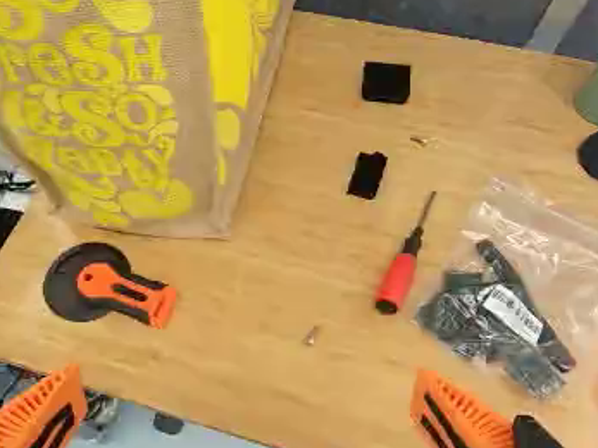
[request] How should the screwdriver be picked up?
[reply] Grip it by the handle.
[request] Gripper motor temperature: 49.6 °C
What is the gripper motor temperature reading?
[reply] 49.6 °C
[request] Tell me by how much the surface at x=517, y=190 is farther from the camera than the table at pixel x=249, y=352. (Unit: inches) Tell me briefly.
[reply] Depth difference is 5.1 inches.
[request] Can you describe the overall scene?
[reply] Various items are spread out on a wooden surface, including a printed woven bag, a screwdriver and a clear plastic bag holding dark parts. A tool with a round black pad and a few small dark pieces also lie there. Gripper fingers reach in from the bottom edge of the view.
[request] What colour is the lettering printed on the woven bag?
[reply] The lettering on the bag is yellow.
